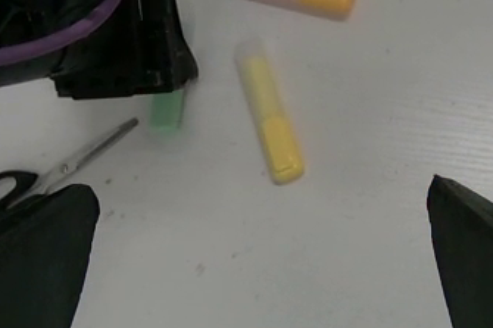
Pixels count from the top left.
Moving the scissors which way, right or left, would make it more off-centre in the picture?
A) right
B) left
Answer: B
Would the test x < width / 2 evaluate to true for the scissors?
A) yes
B) no
Answer: A
